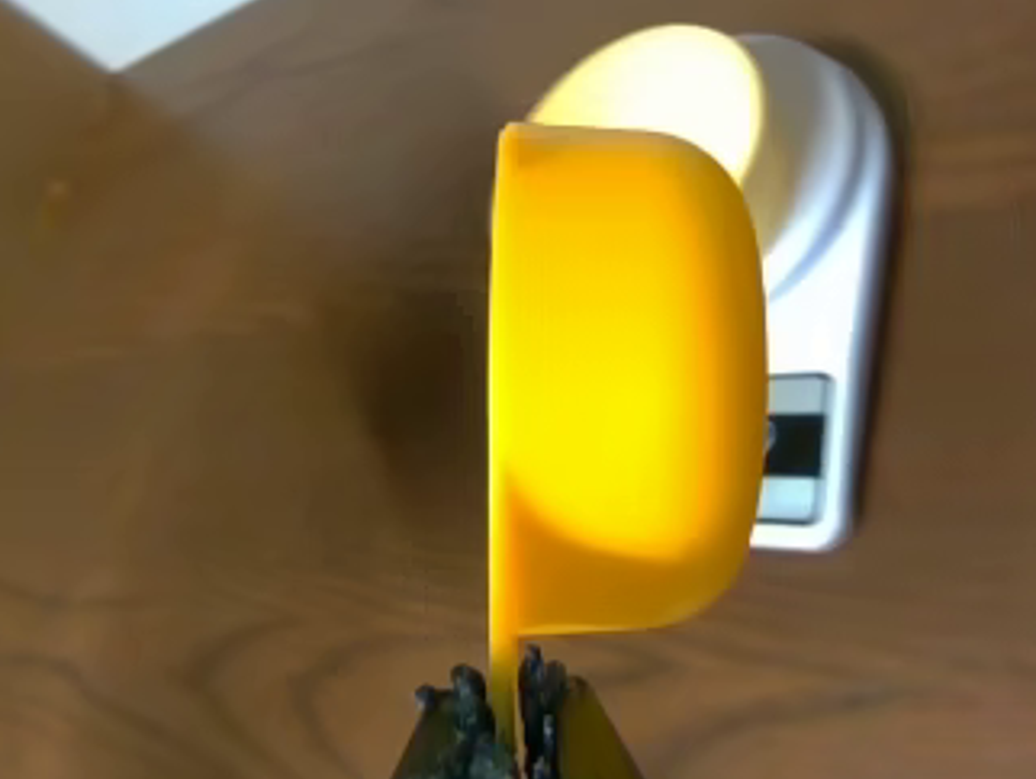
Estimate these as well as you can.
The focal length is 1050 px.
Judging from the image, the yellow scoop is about 5 centimetres long.
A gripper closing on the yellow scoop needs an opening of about 3 centimetres.
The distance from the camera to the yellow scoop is 10 centimetres.
